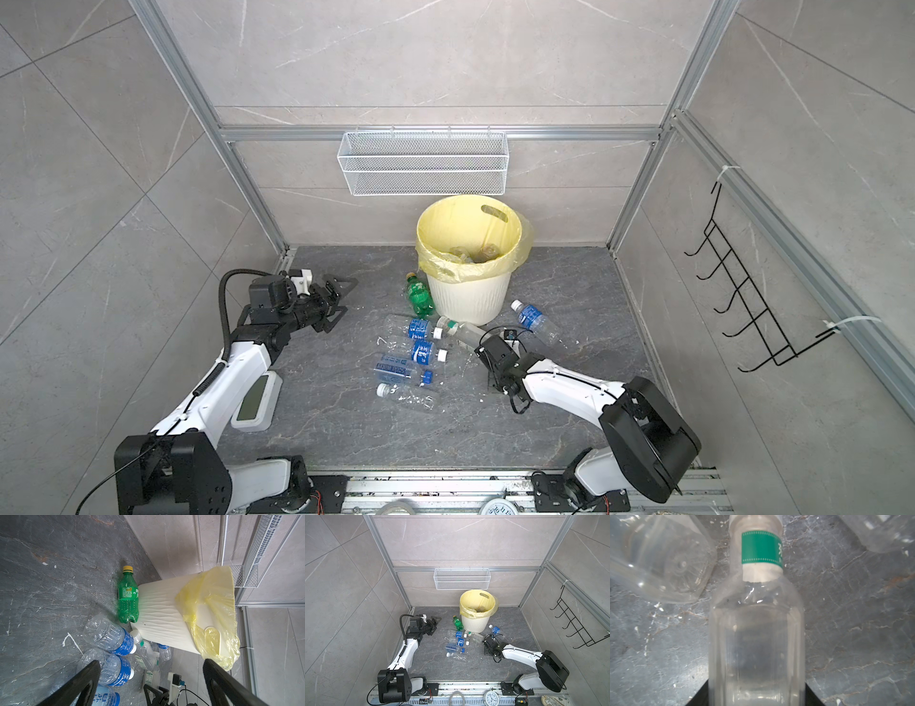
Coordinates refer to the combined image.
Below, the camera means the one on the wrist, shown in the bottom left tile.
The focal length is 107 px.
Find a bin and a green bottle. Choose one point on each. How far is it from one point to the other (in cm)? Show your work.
Bin: pixel (158, 607), depth ≈ 31.3 cm
Green bottle: pixel (128, 601), depth ≈ 30.5 cm
Gap across the image ≈ 8.7 cm
Depth gap = 31.3 - 30.5 = 0.8 cm
Total distance = sqrt(gap across the image^2 + depth gap^2) = sqrt(8.7^2 + 0.8^2) = 8.7 cm
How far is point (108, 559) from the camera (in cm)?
30.5
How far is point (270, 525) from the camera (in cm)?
31.2
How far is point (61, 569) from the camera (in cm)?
20.8
